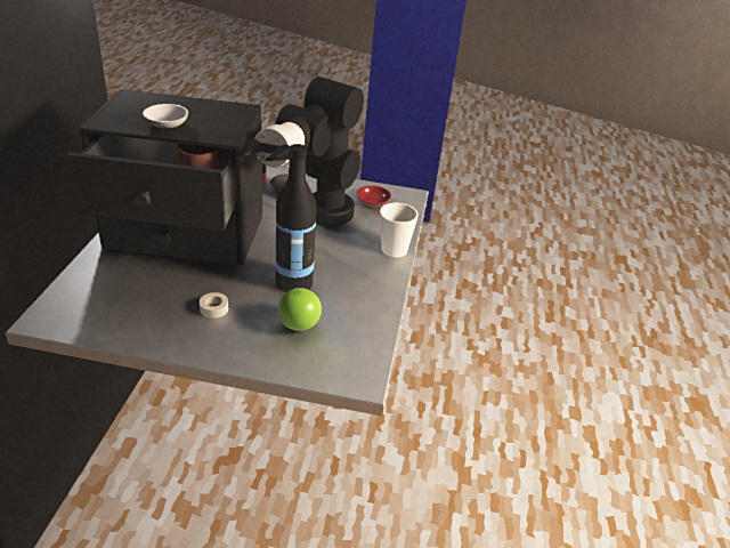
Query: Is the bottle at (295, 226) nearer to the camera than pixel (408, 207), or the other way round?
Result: The bottle at (295, 226).
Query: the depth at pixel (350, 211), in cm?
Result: 155 cm.
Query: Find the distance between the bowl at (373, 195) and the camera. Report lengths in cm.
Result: 167 cm.
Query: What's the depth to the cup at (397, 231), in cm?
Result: 142 cm.
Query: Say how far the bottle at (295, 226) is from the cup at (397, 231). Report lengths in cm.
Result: 26 cm.
